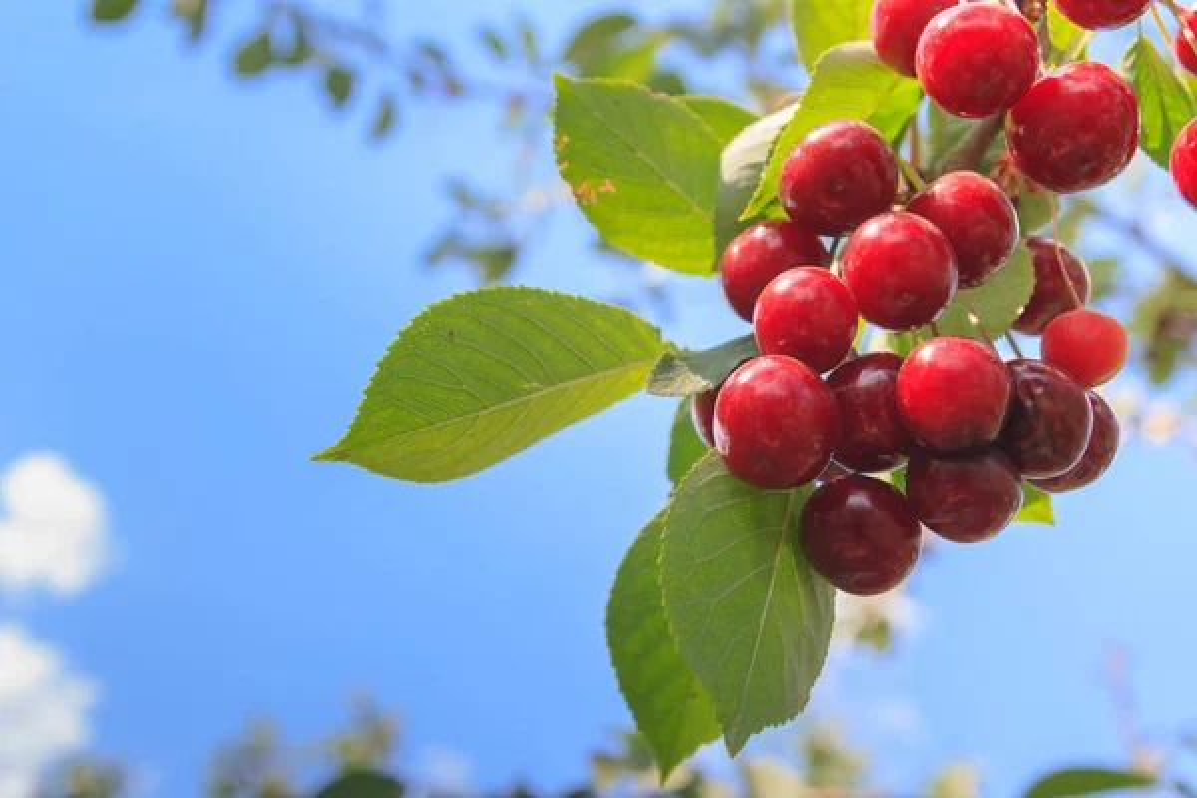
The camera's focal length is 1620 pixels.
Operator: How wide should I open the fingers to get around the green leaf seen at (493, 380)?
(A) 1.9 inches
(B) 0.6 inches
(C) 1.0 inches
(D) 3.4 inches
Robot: (C) 1.0 inches
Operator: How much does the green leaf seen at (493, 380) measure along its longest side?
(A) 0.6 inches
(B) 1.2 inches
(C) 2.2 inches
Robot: (C) 2.2 inches
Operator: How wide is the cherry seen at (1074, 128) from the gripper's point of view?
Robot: 0.8 inches
